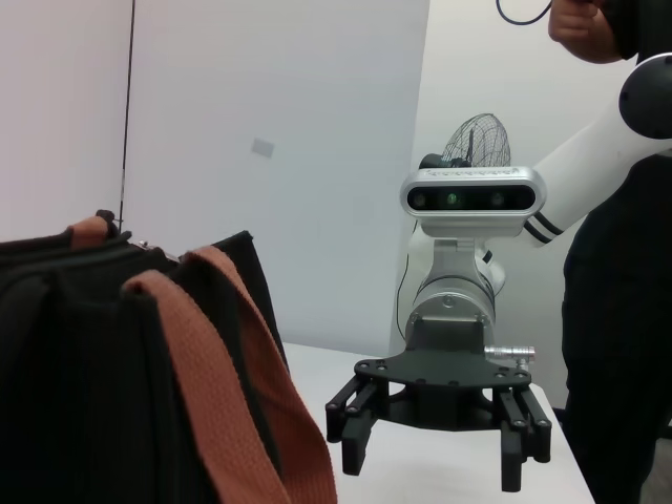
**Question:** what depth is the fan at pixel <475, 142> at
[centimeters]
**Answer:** Approximately 235.2 centimeters.

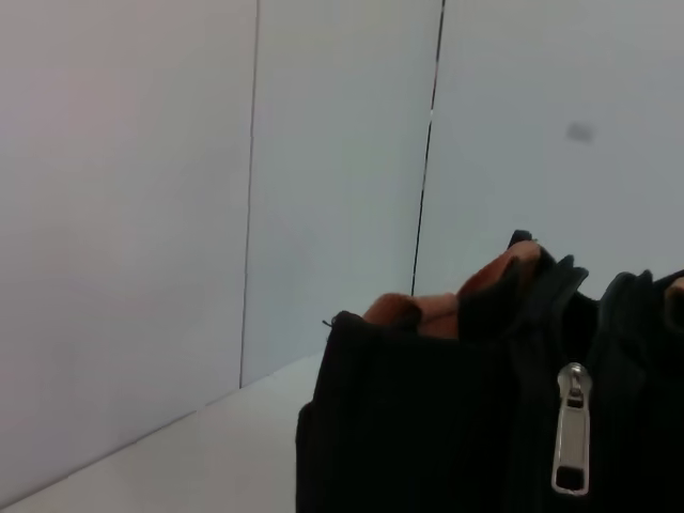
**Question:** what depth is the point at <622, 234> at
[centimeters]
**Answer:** Approximately 82.3 centimeters.

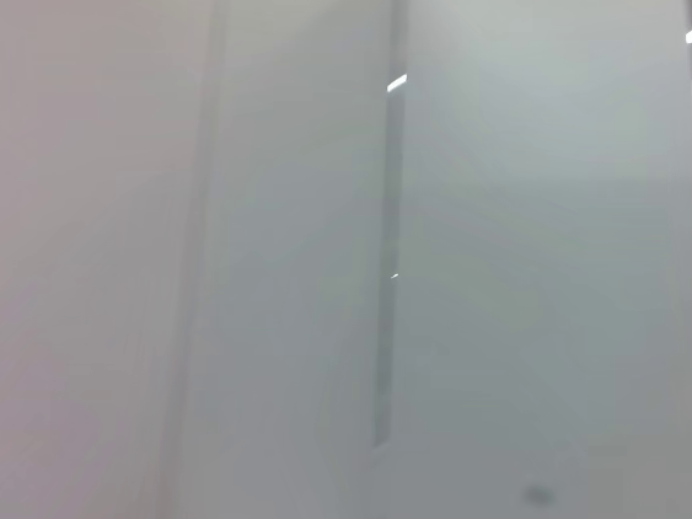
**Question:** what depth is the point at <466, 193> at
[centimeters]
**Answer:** Approximately 65.6 centimeters.

